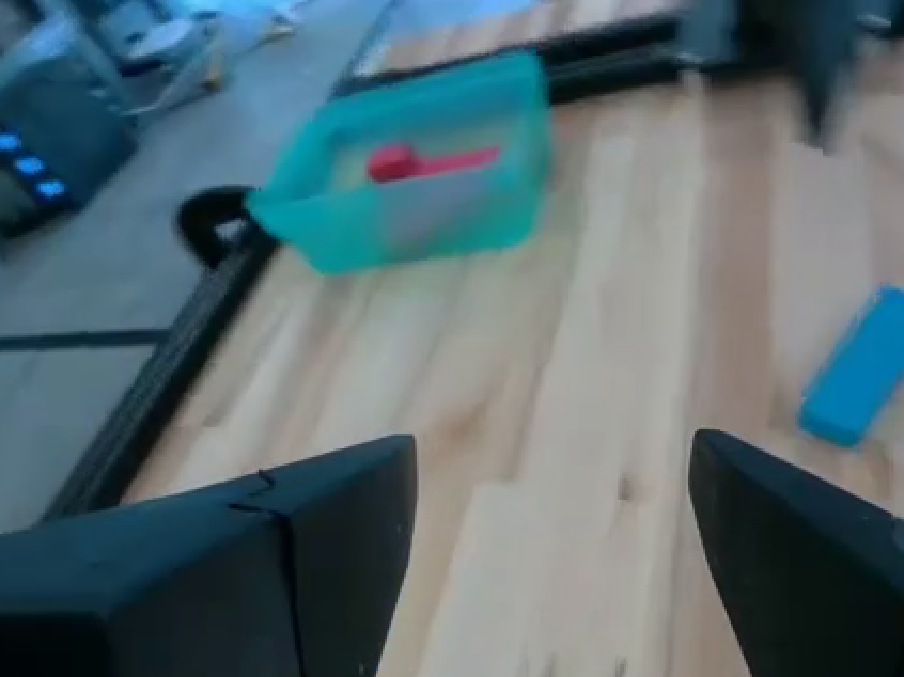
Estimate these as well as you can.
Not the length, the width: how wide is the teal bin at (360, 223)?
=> Approx. 20.3 cm
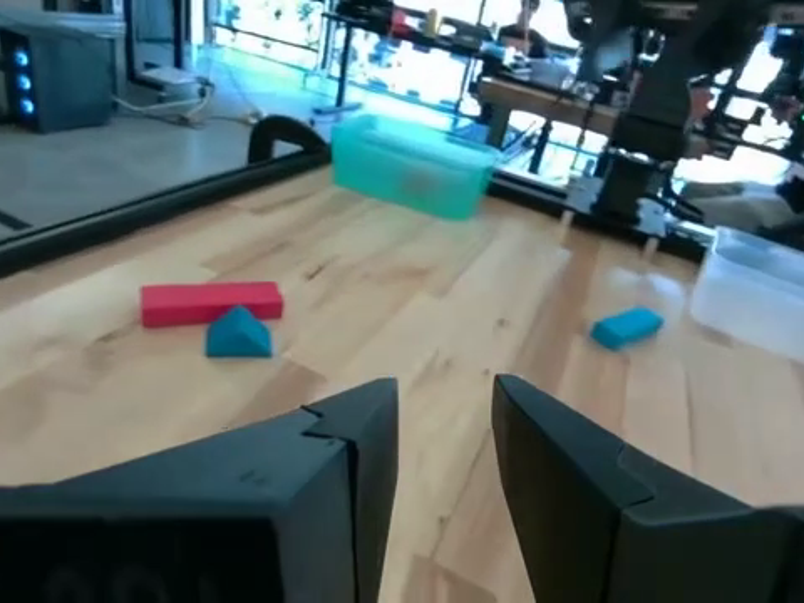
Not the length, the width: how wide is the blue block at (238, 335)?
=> Approx. 3.7 cm
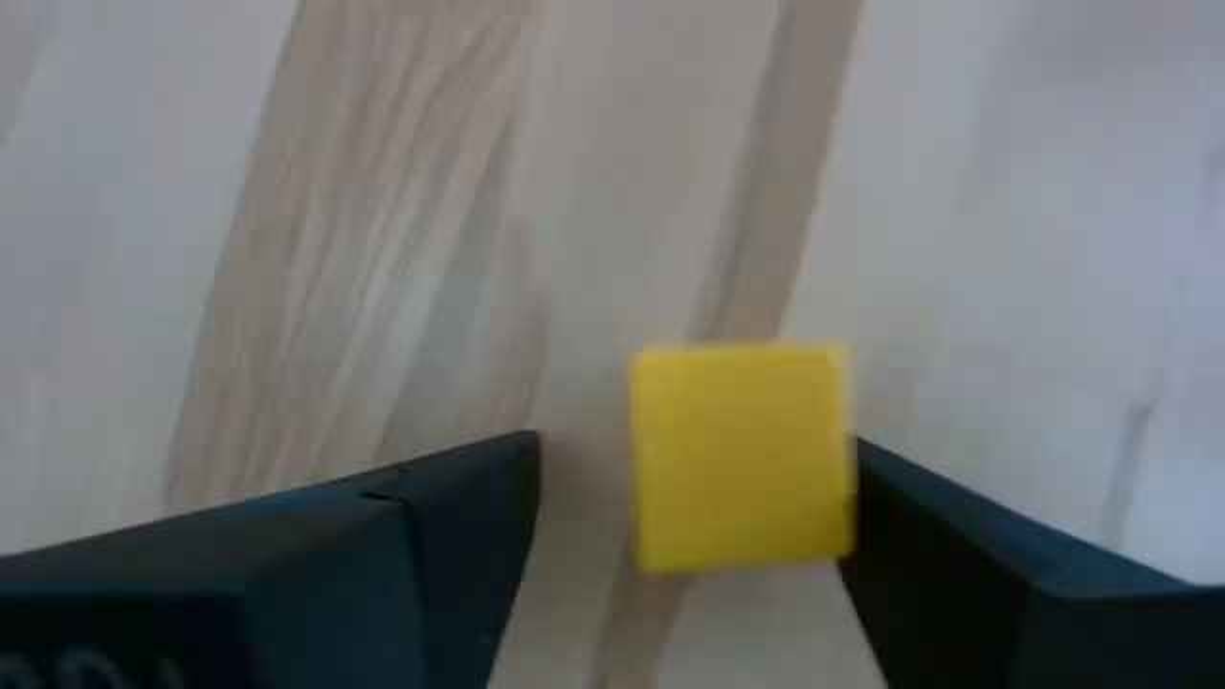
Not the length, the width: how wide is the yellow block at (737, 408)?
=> Approx. 3.1 cm
